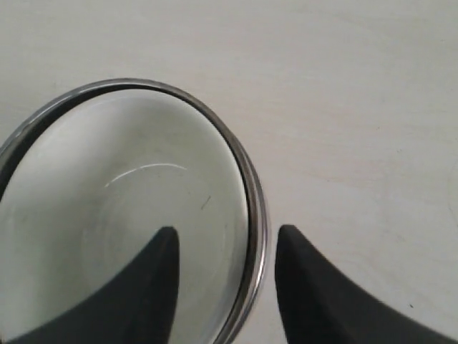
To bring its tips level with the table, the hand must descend 3.8 inches.
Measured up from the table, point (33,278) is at 2.5 inches.
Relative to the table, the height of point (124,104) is 3.1 inches.
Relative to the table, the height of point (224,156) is 3.1 inches.
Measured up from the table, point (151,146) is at 2.1 inches.
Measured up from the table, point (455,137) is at 0.0 inches.
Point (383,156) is 0.0 inches above the table.
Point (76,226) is 1.8 inches above the table.
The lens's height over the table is 8.5 inches.
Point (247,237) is 3.2 inches above the table.
